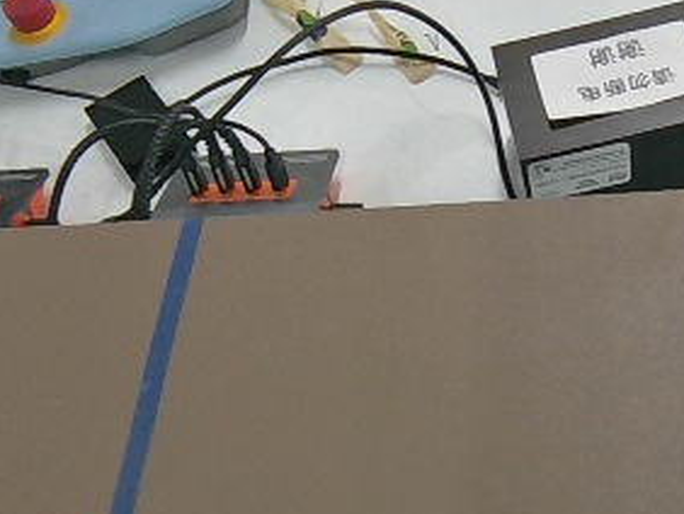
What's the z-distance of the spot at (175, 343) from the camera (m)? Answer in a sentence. The camera is separated from the spot at (175, 343) by 0.477 m.
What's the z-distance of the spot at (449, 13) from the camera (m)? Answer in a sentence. The camera is separated from the spot at (449, 13) by 0.700 m.
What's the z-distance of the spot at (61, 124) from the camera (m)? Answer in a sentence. The camera is separated from the spot at (61, 124) by 0.718 m.
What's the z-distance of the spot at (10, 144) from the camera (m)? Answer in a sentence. The camera is separated from the spot at (10, 144) by 0.721 m.
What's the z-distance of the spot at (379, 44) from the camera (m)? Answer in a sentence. The camera is separated from the spot at (379, 44) by 0.695 m.
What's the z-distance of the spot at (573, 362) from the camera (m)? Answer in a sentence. The camera is separated from the spot at (573, 362) by 0.421 m.
